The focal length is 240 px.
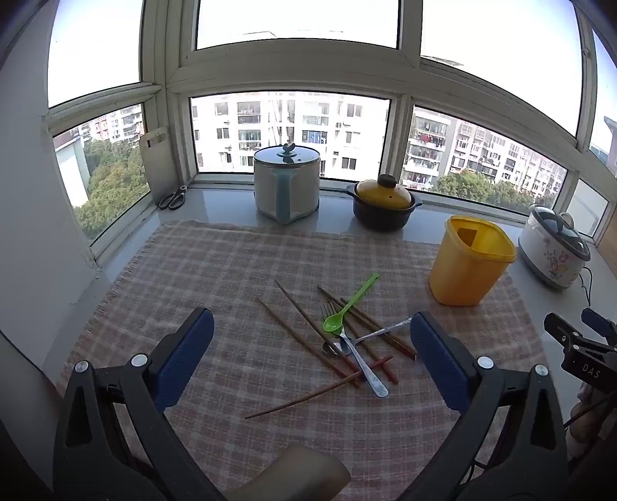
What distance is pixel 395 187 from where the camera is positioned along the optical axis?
1.797 feet

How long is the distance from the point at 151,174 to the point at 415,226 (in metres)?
0.785

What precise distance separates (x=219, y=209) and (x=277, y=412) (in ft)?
1.738

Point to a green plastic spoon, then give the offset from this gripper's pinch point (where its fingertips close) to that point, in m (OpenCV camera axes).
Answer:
(348, 304), offset (0.065, 0.067, 0.249)

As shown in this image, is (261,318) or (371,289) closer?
(261,318)

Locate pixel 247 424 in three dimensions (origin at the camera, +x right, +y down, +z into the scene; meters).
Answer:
(-0.078, 0.229, 0.228)

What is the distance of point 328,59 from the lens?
0.470 metres

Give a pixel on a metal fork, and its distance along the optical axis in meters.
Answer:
[358,358], 0.301 meters

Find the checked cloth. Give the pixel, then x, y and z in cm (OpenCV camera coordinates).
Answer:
(216, 269), at (-18.3, 5.2, 44.3)

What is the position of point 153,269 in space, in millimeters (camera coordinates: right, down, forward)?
(-334, 56, 428)

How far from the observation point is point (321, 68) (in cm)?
48.9

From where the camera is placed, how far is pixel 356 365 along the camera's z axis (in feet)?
1.007

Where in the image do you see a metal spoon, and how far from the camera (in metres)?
(380, 331), 0.340 metres

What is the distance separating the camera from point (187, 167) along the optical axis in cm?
71.7

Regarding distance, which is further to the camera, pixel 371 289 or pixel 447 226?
pixel 371 289

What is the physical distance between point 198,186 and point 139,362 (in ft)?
2.591

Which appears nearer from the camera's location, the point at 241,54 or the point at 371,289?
the point at 371,289

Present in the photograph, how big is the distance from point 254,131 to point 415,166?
523 millimetres

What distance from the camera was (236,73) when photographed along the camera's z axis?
51.1cm

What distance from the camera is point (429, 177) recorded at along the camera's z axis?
0.699m

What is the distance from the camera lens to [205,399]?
0.246m
